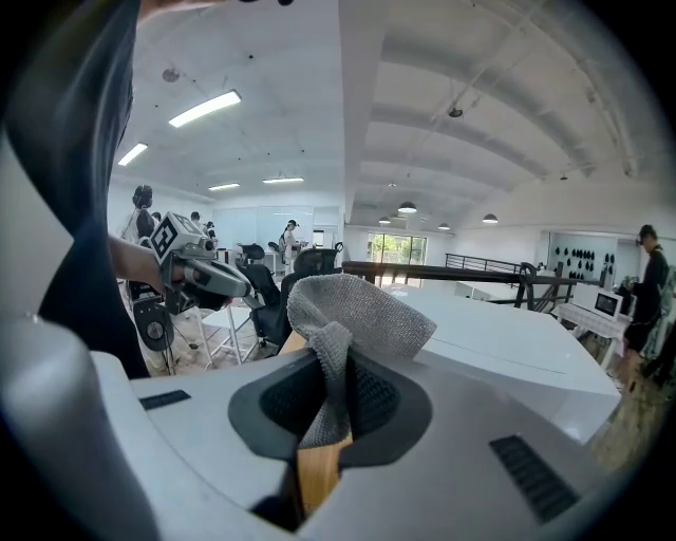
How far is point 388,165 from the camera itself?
3.964m

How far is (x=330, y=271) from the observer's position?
1.046 m

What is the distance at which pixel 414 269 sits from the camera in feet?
3.138

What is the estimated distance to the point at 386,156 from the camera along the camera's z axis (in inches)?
143.01

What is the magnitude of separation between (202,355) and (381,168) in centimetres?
552.2

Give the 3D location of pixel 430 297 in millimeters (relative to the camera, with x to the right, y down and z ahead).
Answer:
(242, 73, 374)

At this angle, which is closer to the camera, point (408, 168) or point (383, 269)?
point (383, 269)

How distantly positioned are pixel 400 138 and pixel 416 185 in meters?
2.179

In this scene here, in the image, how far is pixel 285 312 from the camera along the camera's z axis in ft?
3.255

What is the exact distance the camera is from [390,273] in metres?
0.962

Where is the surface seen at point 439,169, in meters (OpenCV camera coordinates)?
(2.963, -2.852, 3.671)

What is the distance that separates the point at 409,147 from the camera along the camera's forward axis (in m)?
3.125

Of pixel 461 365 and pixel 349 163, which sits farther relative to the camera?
pixel 349 163

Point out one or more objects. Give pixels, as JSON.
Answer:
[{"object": "cloth", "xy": [355, 313]}]

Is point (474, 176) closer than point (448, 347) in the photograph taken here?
No

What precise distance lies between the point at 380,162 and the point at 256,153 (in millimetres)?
3615

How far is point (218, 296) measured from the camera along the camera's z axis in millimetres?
209

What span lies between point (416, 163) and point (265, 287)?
186.65 inches
